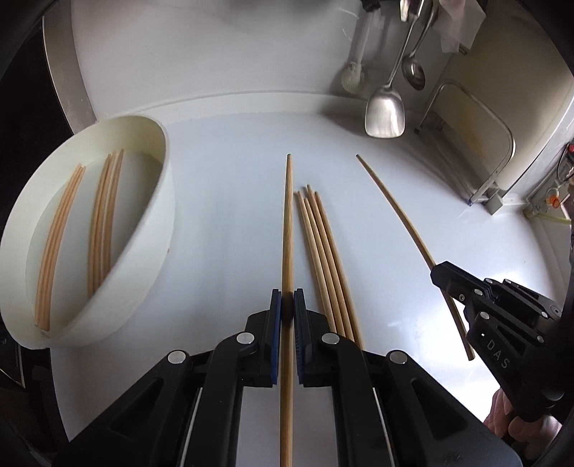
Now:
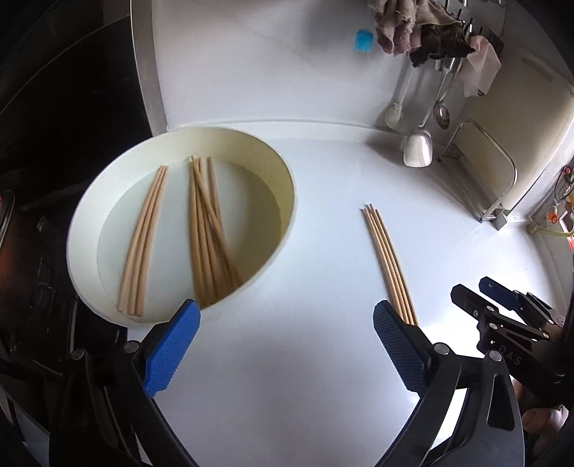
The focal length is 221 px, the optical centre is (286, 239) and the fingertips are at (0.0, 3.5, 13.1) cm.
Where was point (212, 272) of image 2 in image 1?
[97, 282]
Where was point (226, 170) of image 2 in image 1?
[136, 163]
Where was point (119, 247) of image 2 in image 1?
[37, 262]
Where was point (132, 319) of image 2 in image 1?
[44, 335]
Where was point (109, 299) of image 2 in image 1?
[31, 316]
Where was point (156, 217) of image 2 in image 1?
[63, 229]
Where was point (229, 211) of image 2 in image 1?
[125, 211]
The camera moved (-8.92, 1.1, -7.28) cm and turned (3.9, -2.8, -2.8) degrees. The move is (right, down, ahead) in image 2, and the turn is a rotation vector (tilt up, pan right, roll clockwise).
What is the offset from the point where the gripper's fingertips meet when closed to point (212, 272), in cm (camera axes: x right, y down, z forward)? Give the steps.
Match in image 1: (97, 282)
Lens distortion: too large to triangulate
Estimated depth ≈ 21.8 cm
Right of the camera ≈ -7.7 cm
Down from the camera ≈ 3.4 cm
From the fingertips = (right, down, depth) − fingertips = (-7.7, 3.4, 21.8) − (0.0, 3.5, 13.1) = (-7.7, -0.1, 8.7) cm
Would closing now pinch that exact spot? no
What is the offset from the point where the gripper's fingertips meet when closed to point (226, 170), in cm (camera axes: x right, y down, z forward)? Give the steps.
Match in image 1: (136, 163)
Lens distortion: too large to triangulate
Estimated depth ≈ 30.8 cm
Right of the camera ≈ -8.9 cm
Down from the camera ≈ -10.2 cm
From the fingertips = (right, down, depth) − fingertips = (-8.9, -10.2, 30.8) − (0.0, 3.5, 13.1) = (-8.9, -13.7, 17.7) cm
Would closing now pinch that exact spot? no
